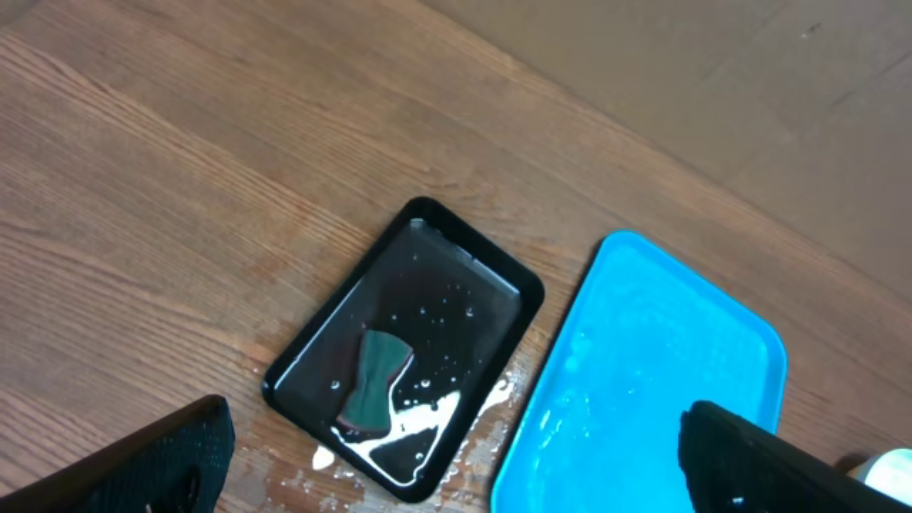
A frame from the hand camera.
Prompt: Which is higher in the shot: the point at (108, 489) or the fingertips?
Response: the fingertips

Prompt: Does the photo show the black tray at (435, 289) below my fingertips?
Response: no

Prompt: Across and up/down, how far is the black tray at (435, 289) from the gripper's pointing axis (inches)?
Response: left by 1.0 inches; down by 7.5 inches

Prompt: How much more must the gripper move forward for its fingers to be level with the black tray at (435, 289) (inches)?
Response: 15.1 inches

